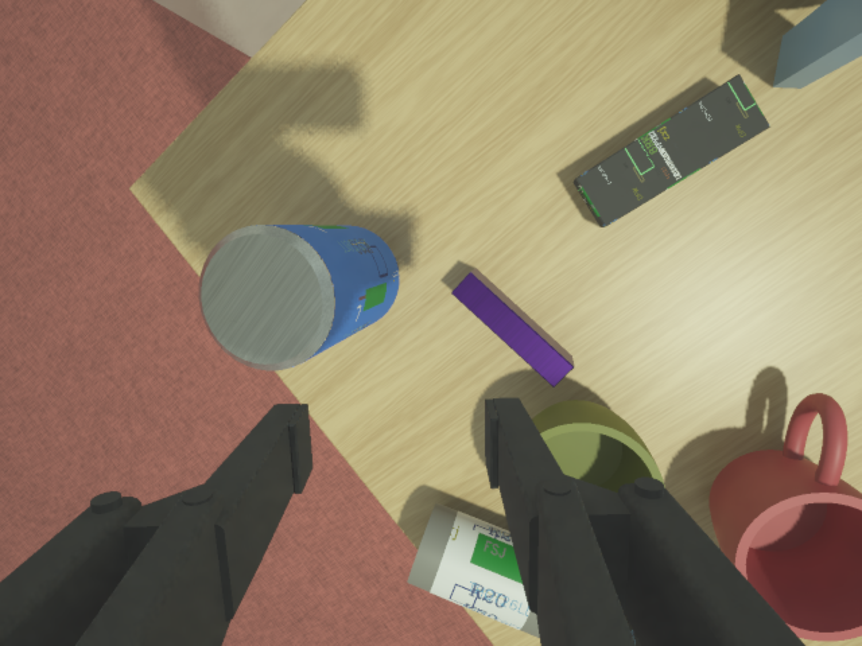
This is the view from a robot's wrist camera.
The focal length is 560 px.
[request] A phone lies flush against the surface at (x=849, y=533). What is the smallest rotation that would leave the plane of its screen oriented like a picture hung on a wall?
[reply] Roughly 6°
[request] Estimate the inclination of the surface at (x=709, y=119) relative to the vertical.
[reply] Roughly 90°
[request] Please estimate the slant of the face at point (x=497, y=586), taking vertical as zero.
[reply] Roughly 73°
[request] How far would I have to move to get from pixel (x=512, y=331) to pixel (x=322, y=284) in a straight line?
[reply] Roughly 0.124 m
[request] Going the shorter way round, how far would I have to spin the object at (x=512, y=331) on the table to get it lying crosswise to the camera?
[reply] Roughly 42°
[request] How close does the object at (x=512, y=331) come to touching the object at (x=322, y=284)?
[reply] Roughly 0.037 m
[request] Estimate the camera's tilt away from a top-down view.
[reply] Roughly 15°
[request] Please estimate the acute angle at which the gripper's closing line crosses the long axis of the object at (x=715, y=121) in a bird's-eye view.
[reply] Roughly 31°
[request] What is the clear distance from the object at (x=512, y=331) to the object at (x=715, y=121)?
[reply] Roughly 0.067 m
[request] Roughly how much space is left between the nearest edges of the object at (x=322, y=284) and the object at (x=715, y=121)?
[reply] Roughly 0.116 m
